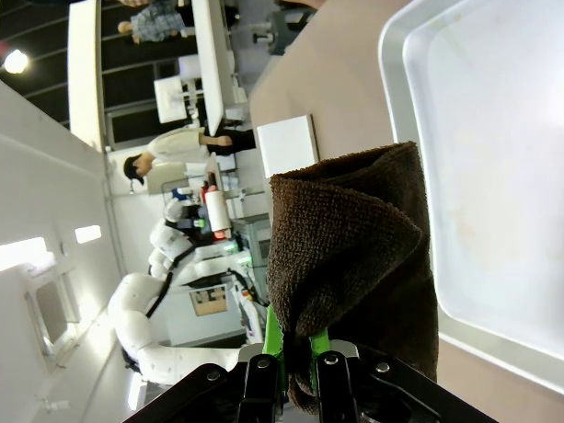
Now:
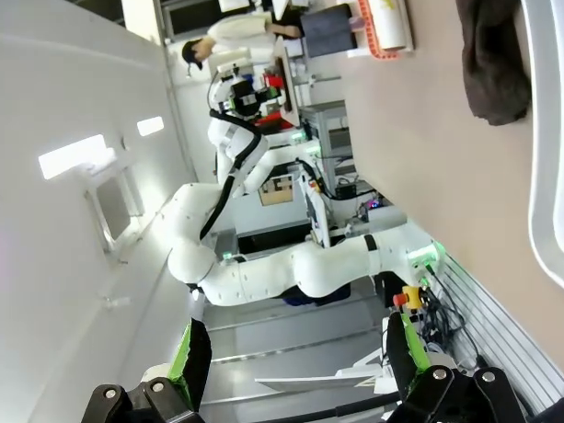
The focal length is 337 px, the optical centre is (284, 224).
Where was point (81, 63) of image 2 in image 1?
[27, 162]
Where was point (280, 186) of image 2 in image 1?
[213, 296]
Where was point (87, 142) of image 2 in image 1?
[29, 244]
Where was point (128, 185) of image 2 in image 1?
[66, 291]
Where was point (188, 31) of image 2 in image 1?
[127, 140]
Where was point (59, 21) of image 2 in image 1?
[11, 114]
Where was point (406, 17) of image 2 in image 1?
[312, 139]
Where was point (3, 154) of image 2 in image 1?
out of view
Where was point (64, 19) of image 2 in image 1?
[16, 114]
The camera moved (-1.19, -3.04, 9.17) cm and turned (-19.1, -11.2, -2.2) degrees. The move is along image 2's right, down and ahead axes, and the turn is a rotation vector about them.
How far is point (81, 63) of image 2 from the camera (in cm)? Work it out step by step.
In image 1: (27, 162)
Lens distortion: too large to triangulate
Depth by eye ≈ 242.2 cm
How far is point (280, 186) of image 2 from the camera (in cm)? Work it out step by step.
In image 1: (213, 296)
Lens distortion: small
With the camera's turn undone = (213, 296) rotated by (19.1, 11.2, 2.2) degrees = (280, 180)
Parallax in y = 180 - 186 = -6 px, too small to triangulate
Depth by eye ≈ 329.4 cm
